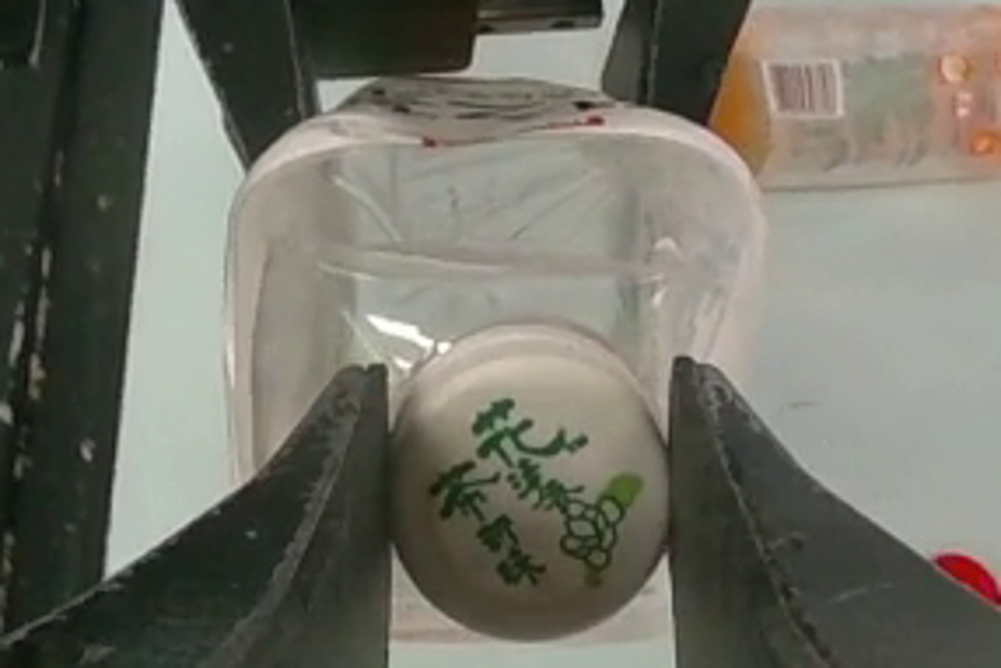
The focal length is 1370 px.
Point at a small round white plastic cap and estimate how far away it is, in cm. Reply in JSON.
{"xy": [526, 445], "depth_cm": 13.6}
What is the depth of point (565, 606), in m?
0.136
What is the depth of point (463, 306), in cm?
18.6
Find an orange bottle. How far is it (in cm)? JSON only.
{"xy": [838, 96], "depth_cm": 50.8}
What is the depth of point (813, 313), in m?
0.520
